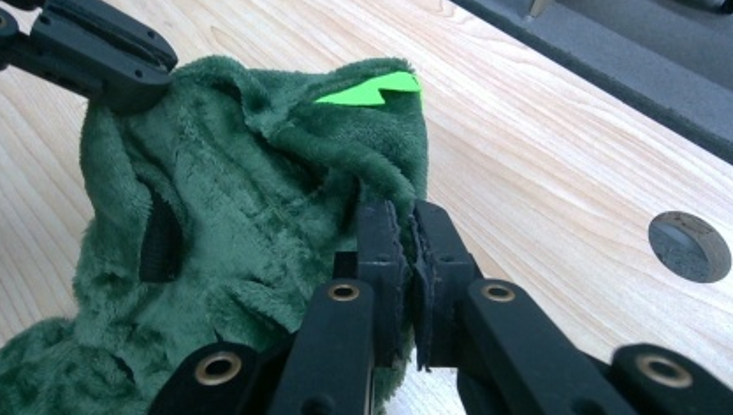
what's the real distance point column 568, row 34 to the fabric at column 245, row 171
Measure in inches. 52.1 inches
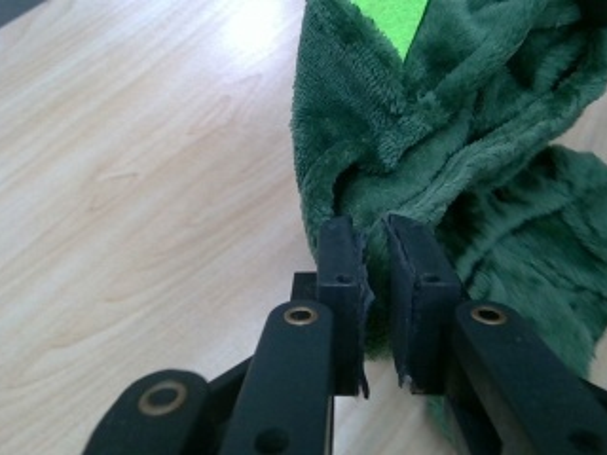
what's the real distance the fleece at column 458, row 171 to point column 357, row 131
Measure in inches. 1.2 inches
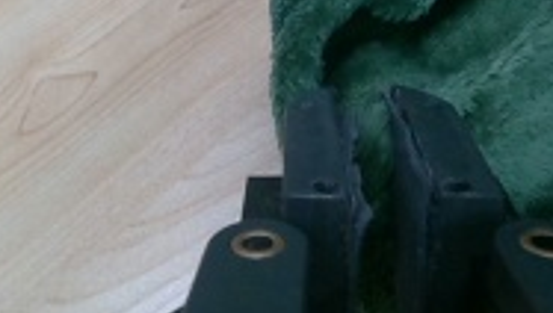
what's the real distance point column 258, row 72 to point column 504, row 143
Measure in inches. 4.8 inches
